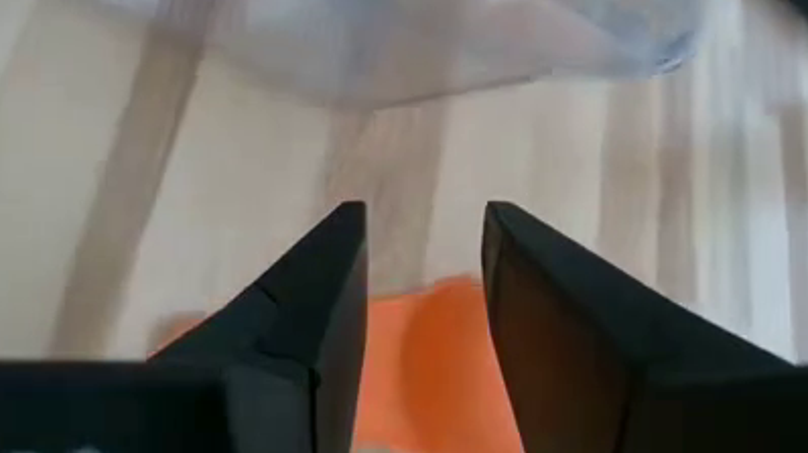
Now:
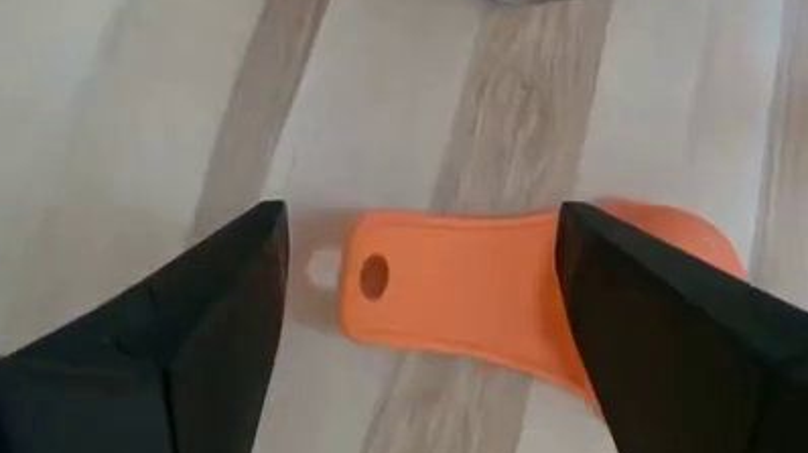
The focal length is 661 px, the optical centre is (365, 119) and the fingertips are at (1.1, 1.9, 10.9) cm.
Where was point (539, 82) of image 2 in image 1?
[387, 171]
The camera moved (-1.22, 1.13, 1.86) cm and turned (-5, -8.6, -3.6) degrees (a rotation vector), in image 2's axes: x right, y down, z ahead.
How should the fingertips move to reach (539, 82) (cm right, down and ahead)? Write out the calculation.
In image 1: (387, 171)
Lens distortion: small
Without the rotation = (387, 171) rotated by (5, 8.6, 3.6) degrees = (486, 118)
Parallax in x = 486 - 539 = -53 px
Pixels from centre = 486 - 365 = 121 px
Depth = (focal length * move right - pixels from centre * move ahead) / parallax = (661 * (-1.22) - 121 * 1.86) / (-53) = (-806.42 - 225.06) / (-53) = -1031.48 / (-53) = 19.5 cm
Right of the camera = (x - centre x) * depth / focal length = (539 - 365) * 19.5 / 661 = 5.1 cm
Down from the camera = (y - centre y) * depth / focal length = (82 - 119) * 19.5 / 661 = -1.1 cm
From the fingertips = (right, down, depth) - fingertips = (5.1, -1.1, 19.5) - (1.1, 1.9, 10.9) = (4.0, -3.0, 8.6) cm
Between the fingers? no
